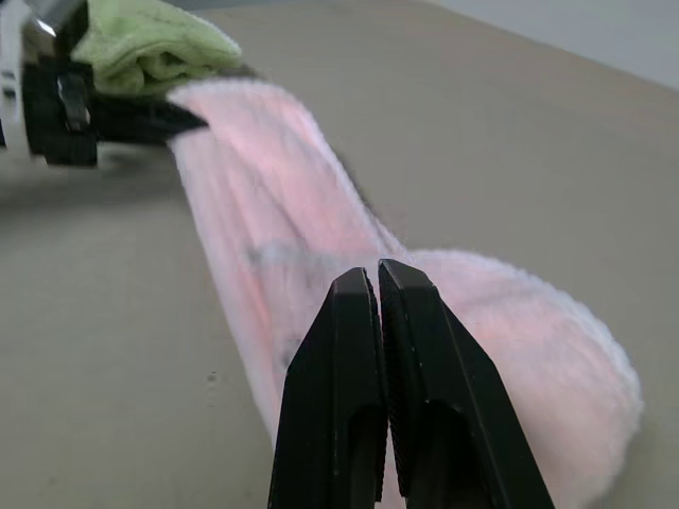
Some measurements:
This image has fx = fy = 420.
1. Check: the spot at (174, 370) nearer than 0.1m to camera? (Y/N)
N
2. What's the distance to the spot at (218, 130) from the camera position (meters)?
Measured from the camera, the spot at (218, 130) is 0.295m away.
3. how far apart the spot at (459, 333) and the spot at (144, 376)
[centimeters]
The 3D distance between the spot at (459, 333) and the spot at (144, 376) comes to 17.1cm.
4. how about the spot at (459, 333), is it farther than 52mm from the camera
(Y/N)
Y
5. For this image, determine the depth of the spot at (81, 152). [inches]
The range from the camera to the spot at (81, 152) is 10.4in.
